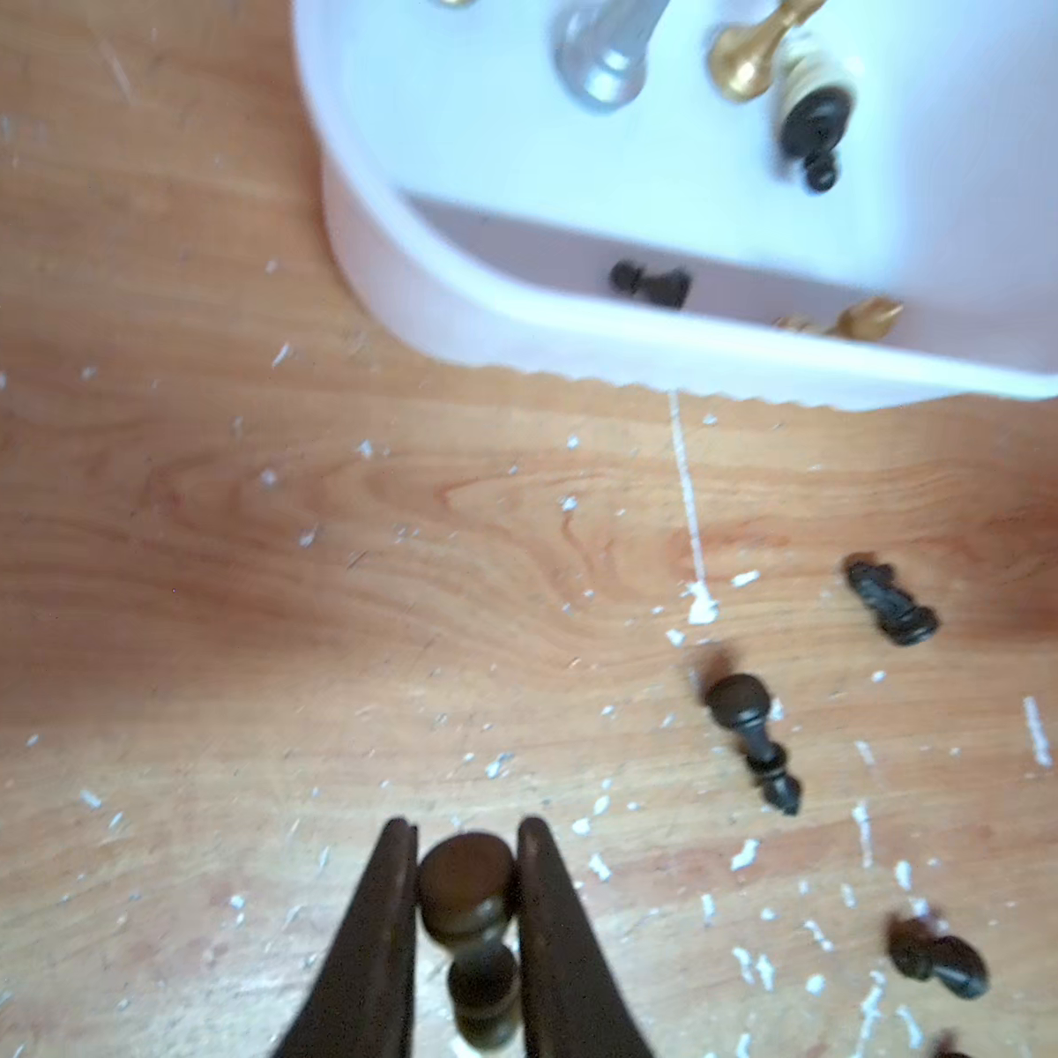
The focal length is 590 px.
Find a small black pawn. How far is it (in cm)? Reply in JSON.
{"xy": [739, 699], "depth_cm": 18.4}
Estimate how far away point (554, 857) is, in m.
0.083
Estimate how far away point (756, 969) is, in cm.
19.0
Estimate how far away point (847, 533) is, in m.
0.221
